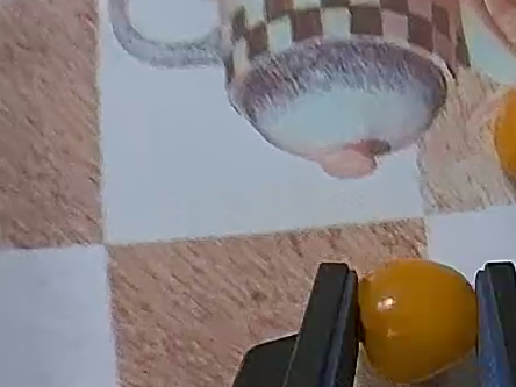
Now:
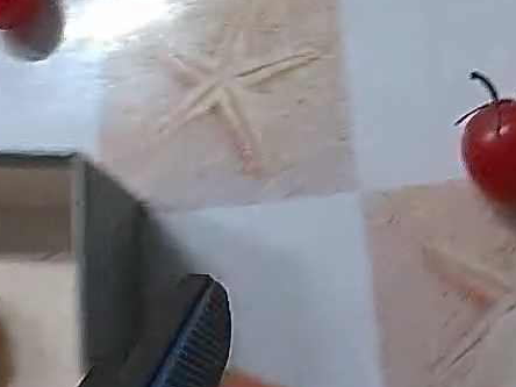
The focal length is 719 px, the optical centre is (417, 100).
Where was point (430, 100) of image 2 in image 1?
out of view
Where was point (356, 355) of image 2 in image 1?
out of view
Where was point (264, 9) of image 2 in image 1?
out of view
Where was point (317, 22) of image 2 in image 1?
out of view
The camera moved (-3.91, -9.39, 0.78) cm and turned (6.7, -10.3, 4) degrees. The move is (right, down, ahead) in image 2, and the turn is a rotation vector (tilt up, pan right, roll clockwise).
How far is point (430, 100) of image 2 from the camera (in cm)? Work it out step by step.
In image 1: out of view, so can't triangulate
Depth ≈ 17.9 cm
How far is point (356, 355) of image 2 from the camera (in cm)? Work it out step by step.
In image 1: out of view, so can't triangulate
Depth ≈ 15.8 cm
